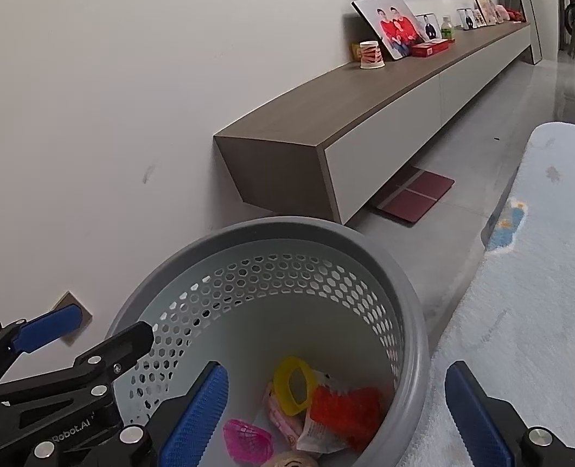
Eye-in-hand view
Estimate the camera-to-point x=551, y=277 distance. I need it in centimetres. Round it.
19 cm
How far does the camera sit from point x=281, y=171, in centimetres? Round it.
68 cm
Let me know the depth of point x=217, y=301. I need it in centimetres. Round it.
35 cm
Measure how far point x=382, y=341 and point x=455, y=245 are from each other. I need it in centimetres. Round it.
65 cm
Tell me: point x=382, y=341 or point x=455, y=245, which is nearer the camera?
point x=382, y=341
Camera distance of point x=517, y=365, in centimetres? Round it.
16 cm
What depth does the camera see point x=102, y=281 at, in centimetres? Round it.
65 cm
